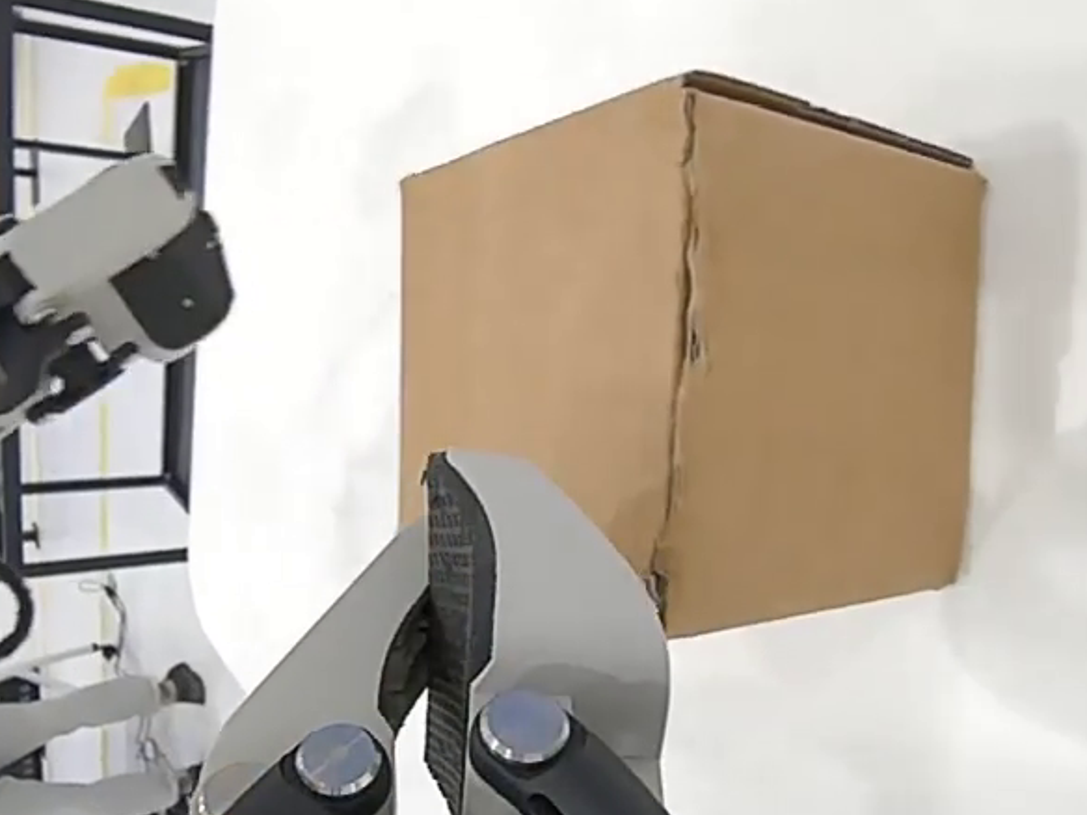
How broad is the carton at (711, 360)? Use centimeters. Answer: 11 centimeters
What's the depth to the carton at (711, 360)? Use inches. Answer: 5 inches
